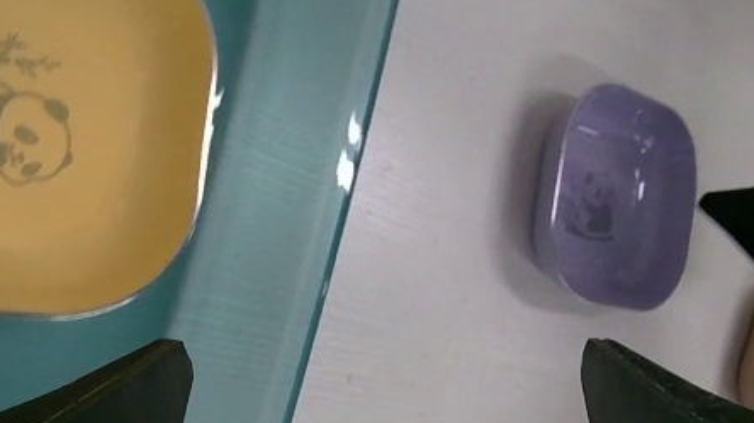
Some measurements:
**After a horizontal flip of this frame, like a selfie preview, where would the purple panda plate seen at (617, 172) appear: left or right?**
Left.

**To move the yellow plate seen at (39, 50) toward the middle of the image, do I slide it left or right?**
Right.

